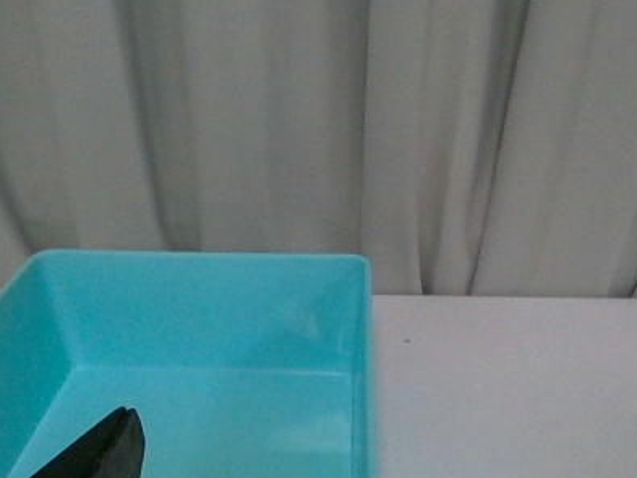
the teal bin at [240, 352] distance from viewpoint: 50.1 cm
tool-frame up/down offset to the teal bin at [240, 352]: 23.2 cm down
